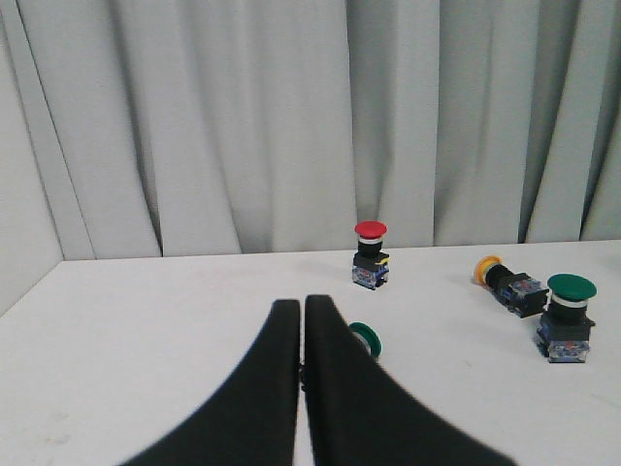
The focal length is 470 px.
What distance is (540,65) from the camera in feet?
1.962

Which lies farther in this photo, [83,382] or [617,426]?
[83,382]

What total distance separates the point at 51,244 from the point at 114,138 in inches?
7.40

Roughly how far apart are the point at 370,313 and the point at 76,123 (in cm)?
43.9

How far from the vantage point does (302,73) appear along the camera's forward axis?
58.2 centimetres

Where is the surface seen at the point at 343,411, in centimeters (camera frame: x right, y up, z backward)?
(0.5, -2.9, -7.0)

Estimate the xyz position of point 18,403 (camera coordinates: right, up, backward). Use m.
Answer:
(-0.263, -0.172, -0.431)

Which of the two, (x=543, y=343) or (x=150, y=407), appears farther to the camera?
(x=543, y=343)

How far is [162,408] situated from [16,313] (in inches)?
11.14

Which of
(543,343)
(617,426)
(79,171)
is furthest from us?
(79,171)

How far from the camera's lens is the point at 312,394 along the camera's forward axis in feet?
0.302

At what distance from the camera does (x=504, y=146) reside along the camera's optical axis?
0.617 m

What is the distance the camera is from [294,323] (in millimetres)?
105

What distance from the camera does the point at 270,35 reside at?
1.882 ft

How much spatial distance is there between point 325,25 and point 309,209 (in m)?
0.239

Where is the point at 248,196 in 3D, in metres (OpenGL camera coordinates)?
(-0.088, 0.021, -0.678)

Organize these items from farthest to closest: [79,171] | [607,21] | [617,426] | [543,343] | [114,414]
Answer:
[79,171] → [607,21] → [543,343] → [114,414] → [617,426]

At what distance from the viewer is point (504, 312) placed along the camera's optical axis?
51.9cm

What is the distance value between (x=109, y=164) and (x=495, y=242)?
0.545 metres

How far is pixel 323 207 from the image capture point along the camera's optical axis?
0.661m

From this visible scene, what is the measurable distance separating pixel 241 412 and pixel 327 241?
616mm

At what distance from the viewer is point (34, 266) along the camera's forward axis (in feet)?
2.118

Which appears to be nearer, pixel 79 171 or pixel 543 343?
pixel 543 343
